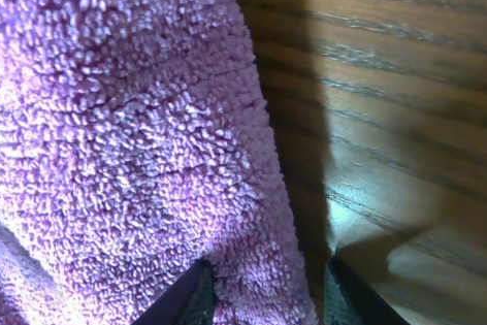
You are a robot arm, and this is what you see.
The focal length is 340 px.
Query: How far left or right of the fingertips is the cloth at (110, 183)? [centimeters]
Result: left 4.4 centimeters
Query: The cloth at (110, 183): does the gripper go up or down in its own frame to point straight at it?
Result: up
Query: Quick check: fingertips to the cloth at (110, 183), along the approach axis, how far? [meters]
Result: 0.012 meters
